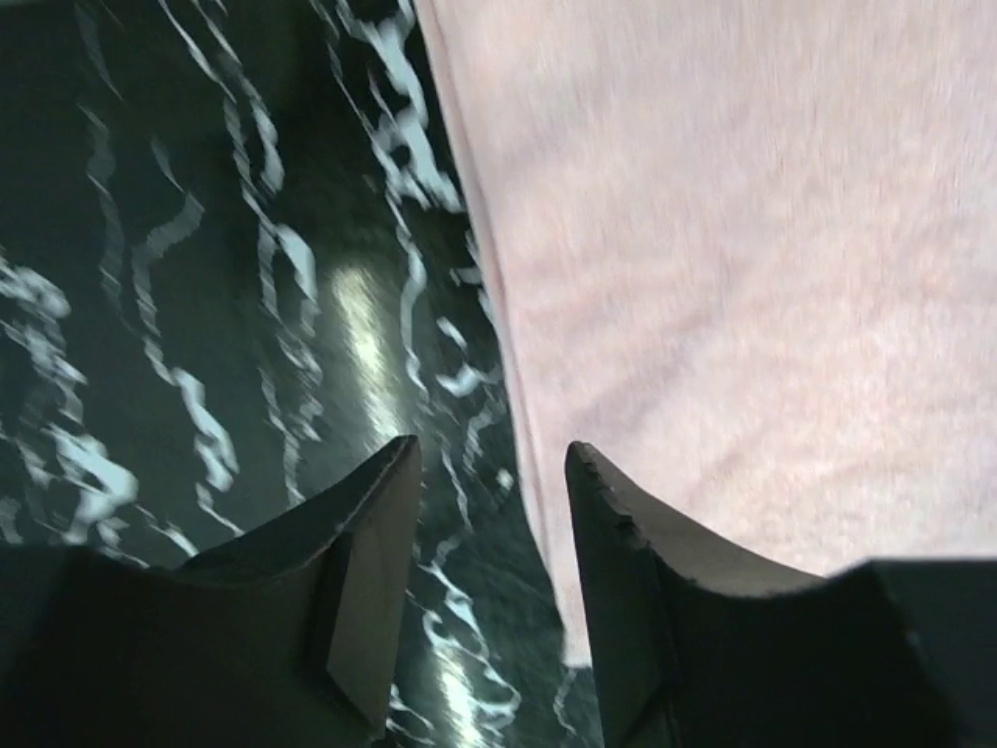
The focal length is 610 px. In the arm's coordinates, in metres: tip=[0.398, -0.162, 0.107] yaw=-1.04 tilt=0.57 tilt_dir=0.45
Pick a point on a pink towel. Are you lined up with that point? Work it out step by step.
Pink towel: pixel (748, 265)
Where the gripper would land: (483, 354)
Offset right in the picture ≈ 0.100 m
Offset up in the picture ≈ 0.038 m
Picture right, in the arm's axes = (cos(yaw), sin(yaw)) = (cos(-1.04), sin(-1.04)) = (0.506, -0.862)
Picture up, in the arm's axes = (-sin(yaw), cos(yaw)) = (0.862, 0.506)
Move = offset right × picture right + offset up × picture up = 0.100 × (0.506, -0.862) + 0.038 × (0.862, 0.506) = (0.083, -0.067) m
Target = tip + move = (0.398, -0.162) + (0.083, -0.067) = (0.481, -0.229) m
Distance to move = √(0.083² + (-0.067)²) = 0.107 m
Lined up (within 0.02 m)? 0.107 ≥ 0.02, so no
